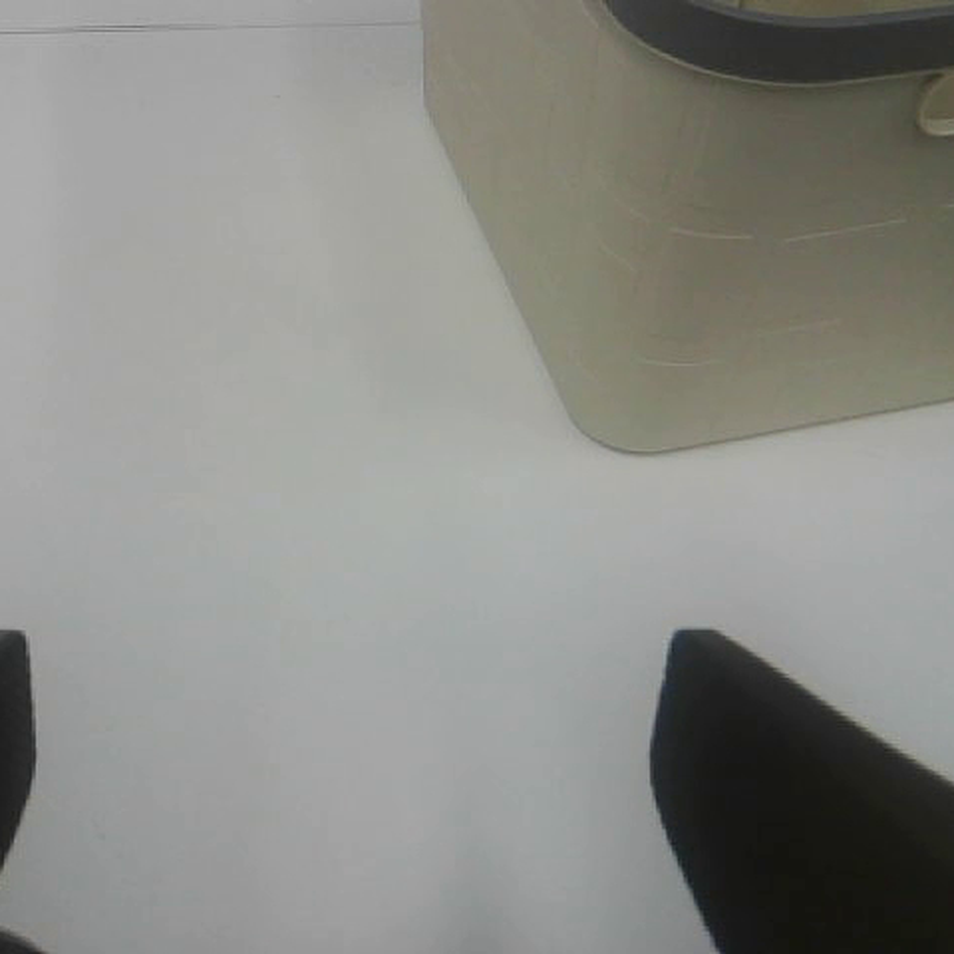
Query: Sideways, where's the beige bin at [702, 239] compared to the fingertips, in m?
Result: right 0.127 m
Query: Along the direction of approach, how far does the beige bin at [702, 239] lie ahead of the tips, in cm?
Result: 23.9 cm
